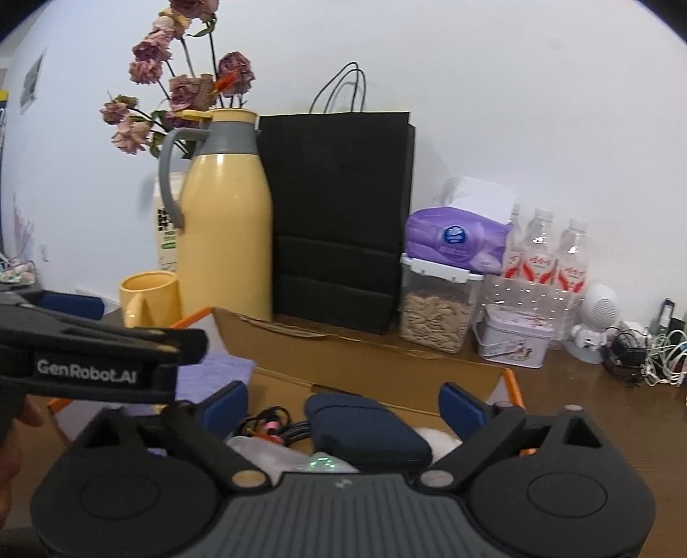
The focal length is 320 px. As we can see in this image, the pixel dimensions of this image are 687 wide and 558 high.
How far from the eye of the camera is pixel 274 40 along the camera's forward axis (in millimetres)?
466

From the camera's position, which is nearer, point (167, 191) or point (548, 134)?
point (167, 191)

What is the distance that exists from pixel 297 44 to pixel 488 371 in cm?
64.8

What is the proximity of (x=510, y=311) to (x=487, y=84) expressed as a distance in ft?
1.26

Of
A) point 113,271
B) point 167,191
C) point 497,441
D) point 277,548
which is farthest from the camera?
point 113,271

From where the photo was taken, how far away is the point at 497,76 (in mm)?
388

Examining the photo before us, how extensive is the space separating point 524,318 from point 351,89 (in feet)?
1.59

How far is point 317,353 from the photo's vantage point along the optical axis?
32.8cm

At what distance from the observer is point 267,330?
33.7 cm

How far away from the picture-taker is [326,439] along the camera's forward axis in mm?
172

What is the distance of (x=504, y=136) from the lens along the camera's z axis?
1.398 feet

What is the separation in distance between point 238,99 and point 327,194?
21.2 cm

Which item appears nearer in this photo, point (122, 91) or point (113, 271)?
point (122, 91)

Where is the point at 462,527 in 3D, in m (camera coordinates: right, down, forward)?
(0.019, 0.036, 0.041)

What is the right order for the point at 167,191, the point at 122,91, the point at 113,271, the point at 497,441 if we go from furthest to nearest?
the point at 113,271 > the point at 122,91 > the point at 167,191 > the point at 497,441

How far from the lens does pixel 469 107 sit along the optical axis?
0.43 m

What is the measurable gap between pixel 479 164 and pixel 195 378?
0.51 meters

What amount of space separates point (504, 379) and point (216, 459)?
27.2cm

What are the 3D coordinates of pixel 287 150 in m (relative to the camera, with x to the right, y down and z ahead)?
(-0.090, -0.249, 0.452)

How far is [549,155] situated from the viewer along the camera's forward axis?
0.41m

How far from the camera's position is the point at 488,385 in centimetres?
28.2

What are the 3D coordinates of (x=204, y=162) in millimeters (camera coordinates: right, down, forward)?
(-177, -185, 343)

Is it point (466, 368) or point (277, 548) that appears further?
point (466, 368)
